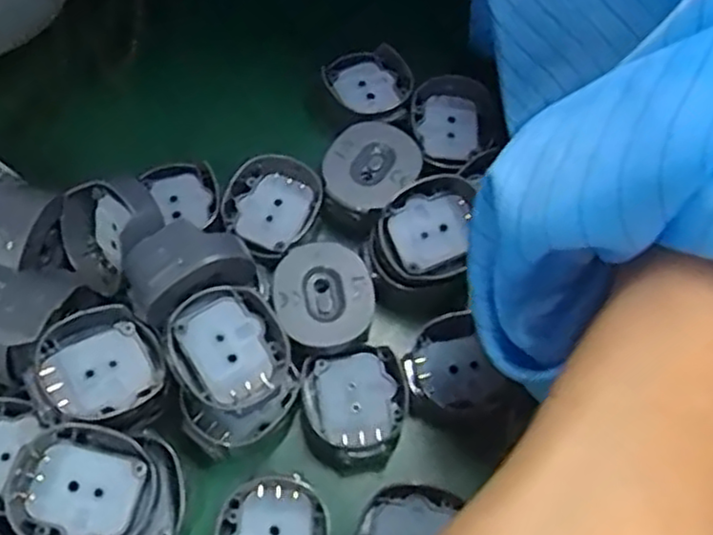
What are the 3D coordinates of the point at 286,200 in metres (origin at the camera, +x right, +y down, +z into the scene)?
(-0.019, -0.018, 0.192)

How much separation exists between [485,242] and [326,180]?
71 mm

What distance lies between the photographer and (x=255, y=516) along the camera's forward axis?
15.7 centimetres

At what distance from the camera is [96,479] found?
0.147 m

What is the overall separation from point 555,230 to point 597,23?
0.264ft

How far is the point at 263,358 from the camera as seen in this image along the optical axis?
16.3cm

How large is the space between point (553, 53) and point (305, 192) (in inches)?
2.86

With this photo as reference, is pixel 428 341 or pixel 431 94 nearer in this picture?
pixel 428 341

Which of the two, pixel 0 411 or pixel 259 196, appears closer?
pixel 0 411

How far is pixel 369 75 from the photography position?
0.210 metres

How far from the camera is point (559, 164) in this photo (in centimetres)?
10.5

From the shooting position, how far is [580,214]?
3.86 inches

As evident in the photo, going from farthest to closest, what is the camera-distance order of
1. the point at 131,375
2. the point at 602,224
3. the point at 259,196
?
the point at 259,196 → the point at 131,375 → the point at 602,224

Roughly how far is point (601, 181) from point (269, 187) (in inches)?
4.46

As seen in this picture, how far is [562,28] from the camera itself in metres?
0.165

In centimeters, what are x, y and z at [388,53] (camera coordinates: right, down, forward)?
(1.0, -6.3, 20.9)

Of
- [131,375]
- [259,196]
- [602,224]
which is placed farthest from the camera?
[259,196]

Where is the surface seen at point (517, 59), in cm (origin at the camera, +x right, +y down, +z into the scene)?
(4.0, -5.2, 17.6)

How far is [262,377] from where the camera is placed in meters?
0.161

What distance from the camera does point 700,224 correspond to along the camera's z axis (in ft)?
0.319

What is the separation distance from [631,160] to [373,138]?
0.106 meters

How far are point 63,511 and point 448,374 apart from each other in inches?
3.58

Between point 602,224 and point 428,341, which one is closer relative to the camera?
point 602,224
